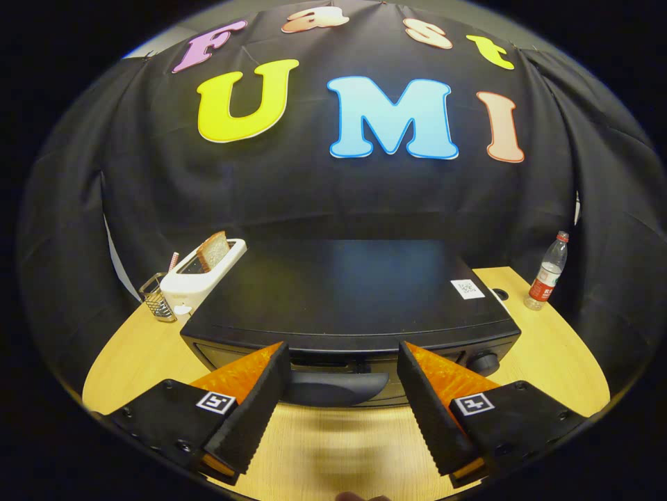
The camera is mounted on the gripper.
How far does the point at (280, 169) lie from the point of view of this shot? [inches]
Approx. 20.5 inches.
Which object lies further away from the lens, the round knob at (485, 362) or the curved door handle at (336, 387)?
The round knob.
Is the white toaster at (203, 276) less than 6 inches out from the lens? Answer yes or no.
No.
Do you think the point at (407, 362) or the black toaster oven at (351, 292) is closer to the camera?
The point at (407, 362).
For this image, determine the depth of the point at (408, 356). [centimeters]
Approx. 11.1 centimeters.
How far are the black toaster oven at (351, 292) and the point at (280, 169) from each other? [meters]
Approx. 0.442 meters.
